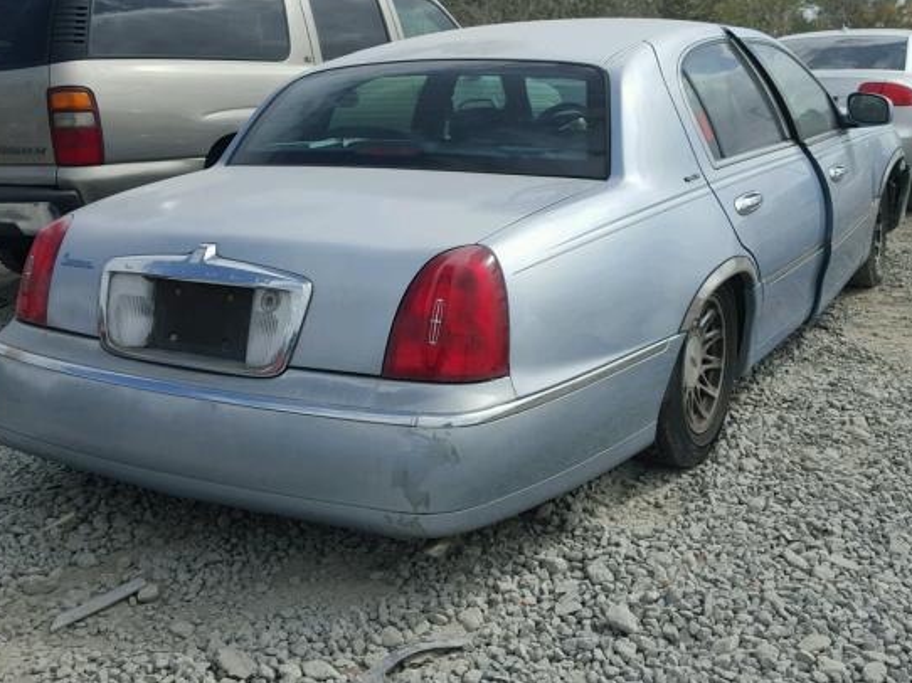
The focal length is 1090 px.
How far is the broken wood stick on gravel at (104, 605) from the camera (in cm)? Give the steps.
Opposite edges: (49, 626), (146, 582)
Real span ≈ 26.6 cm
Span in the image = sqrt((146 - 49)^2 + (626 - 582)^2) = 107 px
Depth = focal length * real span / span in the image = 1090 * 26.6 / 107 = 271.0 cm
